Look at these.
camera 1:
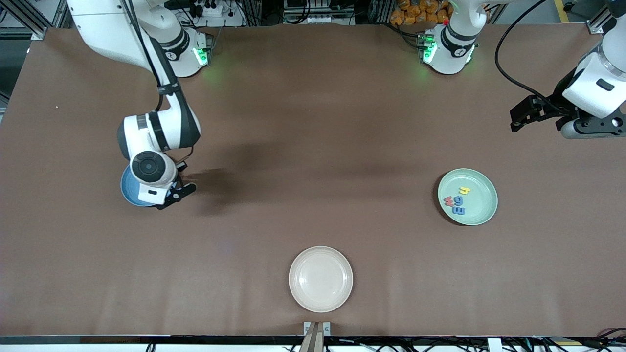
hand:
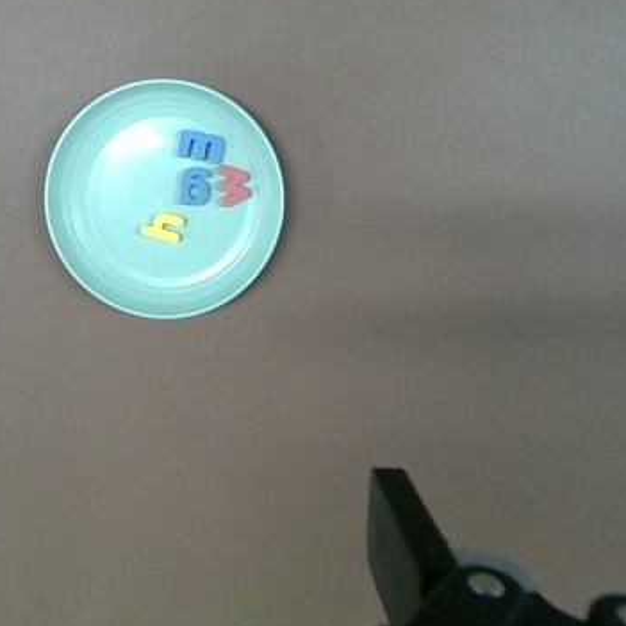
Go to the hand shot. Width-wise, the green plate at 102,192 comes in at 19.9 cm.
